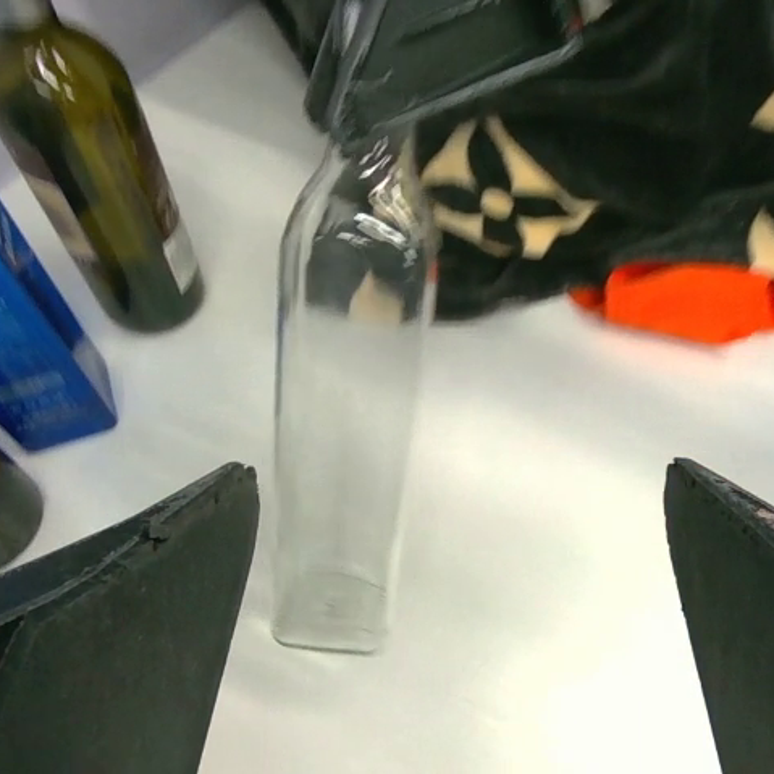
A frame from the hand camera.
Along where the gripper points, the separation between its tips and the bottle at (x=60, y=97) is 259 millimeters.
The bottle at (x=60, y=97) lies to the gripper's left.
